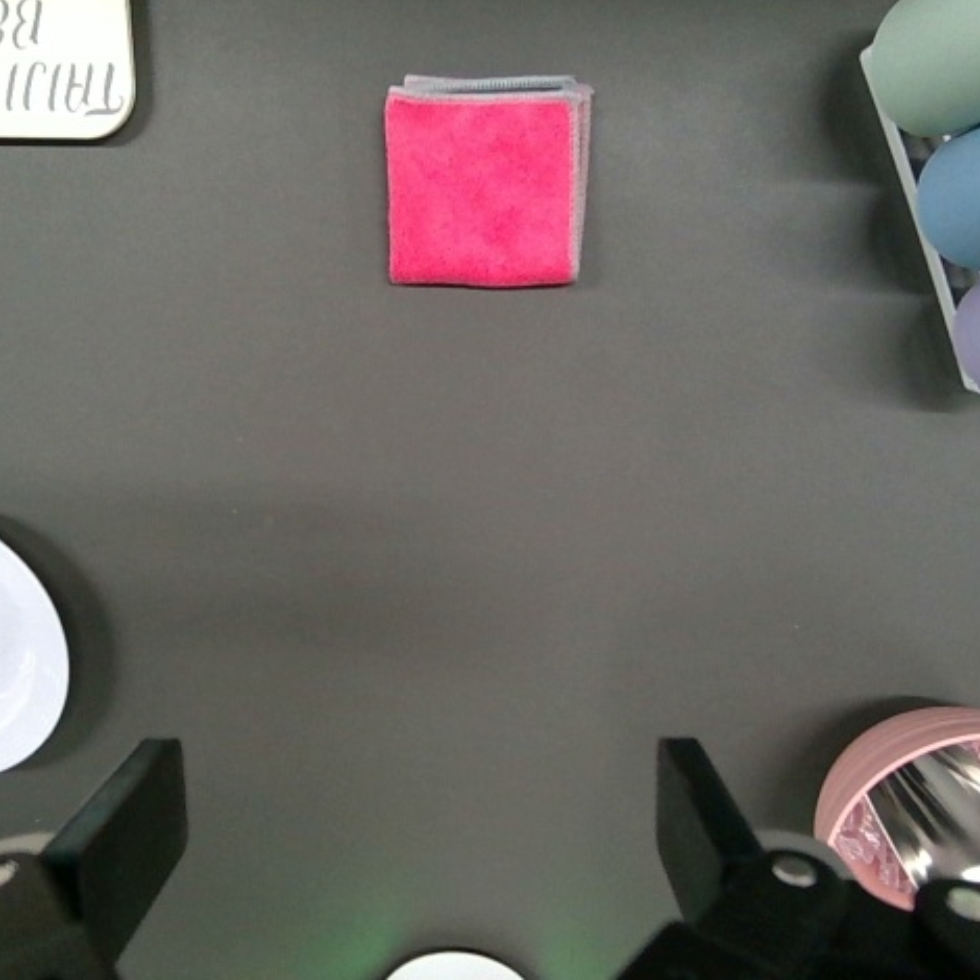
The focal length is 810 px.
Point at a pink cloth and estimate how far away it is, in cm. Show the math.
Position in the image: (486, 155)
Edge pixels: (488, 80), (488, 286)
Span in pixels = 286 - 80 = 206 px
Physical span ≈ 12.5 cm
Depth = focal length × physical span / span in pixels = 810 × 12.5 / 206 = 49.2 cm
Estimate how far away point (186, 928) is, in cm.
67.9
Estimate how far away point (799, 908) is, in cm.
9.8
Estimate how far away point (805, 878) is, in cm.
10.3
